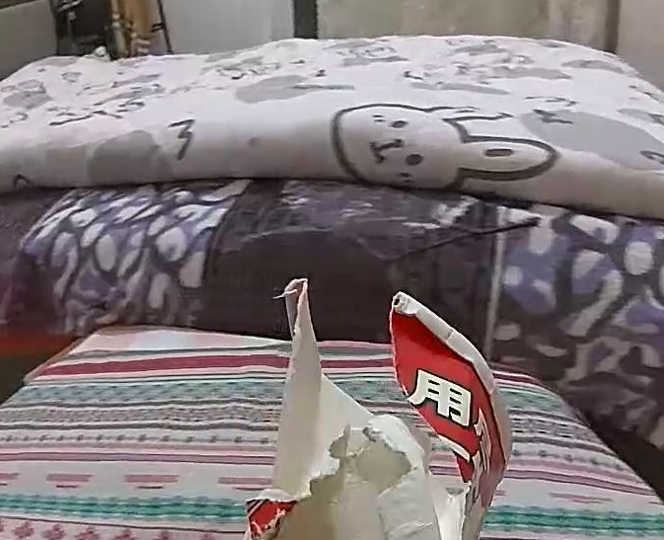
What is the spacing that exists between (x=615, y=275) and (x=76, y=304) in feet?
1.757

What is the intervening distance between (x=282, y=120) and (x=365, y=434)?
0.545 m

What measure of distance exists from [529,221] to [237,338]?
278 millimetres

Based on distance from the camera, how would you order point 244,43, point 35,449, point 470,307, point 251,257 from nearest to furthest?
point 35,449 < point 470,307 < point 251,257 < point 244,43

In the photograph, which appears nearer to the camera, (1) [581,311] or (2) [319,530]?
(2) [319,530]

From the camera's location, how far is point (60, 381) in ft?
1.690

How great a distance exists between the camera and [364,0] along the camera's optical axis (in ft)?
7.848

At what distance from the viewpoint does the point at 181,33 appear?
270.9 centimetres

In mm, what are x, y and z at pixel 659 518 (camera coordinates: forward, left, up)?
(319, -206, -151)

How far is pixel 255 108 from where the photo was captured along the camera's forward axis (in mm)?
674

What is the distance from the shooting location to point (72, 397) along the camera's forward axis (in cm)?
48.9

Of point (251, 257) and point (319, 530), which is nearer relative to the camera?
point (319, 530)

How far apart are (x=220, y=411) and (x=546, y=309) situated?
0.272 meters

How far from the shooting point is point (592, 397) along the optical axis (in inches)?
18.84

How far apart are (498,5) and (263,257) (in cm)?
211.4

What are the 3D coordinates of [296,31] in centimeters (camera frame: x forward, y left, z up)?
(260.3, 19.1, 108.5)

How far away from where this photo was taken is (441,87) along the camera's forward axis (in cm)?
94.6

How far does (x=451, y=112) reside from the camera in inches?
23.58

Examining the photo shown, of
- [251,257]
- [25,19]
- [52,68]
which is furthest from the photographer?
[25,19]

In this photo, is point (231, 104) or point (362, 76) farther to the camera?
point (362, 76)

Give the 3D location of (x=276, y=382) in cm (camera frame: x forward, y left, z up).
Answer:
(47.2, 4.4, -8.7)

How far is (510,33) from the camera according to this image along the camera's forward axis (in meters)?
2.273

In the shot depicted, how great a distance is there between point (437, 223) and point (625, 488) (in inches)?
10.72
